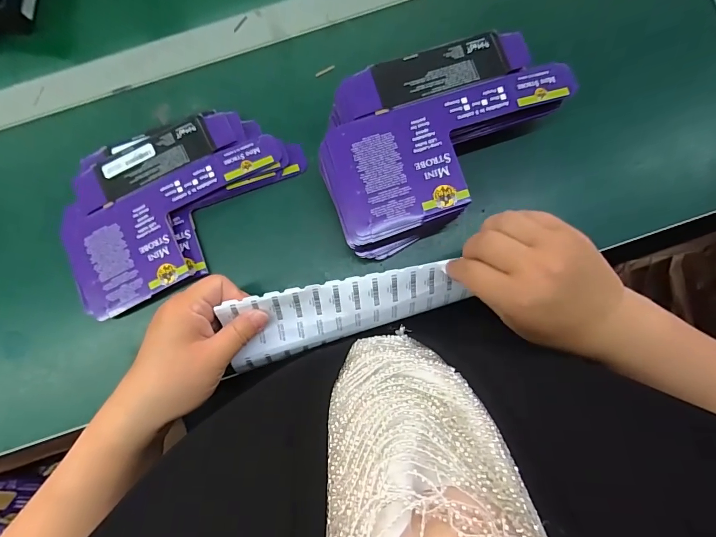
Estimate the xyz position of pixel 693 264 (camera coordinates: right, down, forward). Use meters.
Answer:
(0.408, -0.004, 0.475)

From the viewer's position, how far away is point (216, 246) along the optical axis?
1.208ft

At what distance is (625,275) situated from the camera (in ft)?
2.066

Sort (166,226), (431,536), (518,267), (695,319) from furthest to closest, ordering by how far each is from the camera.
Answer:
(695,319), (166,226), (518,267), (431,536)

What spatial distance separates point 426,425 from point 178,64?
400 mm

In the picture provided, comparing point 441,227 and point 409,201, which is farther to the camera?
point 441,227

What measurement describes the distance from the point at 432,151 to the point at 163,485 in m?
0.290

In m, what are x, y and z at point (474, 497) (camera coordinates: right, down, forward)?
(0.056, 0.109, 0.185)

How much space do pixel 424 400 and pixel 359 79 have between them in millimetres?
259

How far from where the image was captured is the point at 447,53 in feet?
1.074

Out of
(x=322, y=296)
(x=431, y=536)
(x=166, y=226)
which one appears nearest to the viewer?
(x=431, y=536)

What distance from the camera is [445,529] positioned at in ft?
0.589

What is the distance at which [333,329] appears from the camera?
1.057ft

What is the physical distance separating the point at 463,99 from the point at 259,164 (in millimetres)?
188

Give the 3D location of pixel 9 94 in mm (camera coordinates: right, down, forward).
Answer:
(-336, -168, 376)

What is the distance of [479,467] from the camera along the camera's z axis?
18.8cm

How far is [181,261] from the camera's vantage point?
348mm

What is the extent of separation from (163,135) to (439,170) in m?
0.254

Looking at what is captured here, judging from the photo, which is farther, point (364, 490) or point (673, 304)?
point (673, 304)

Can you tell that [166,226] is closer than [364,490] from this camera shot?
No

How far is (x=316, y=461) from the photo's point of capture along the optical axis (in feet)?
0.625

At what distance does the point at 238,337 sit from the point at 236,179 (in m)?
0.152

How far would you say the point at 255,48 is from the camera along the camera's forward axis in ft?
1.280
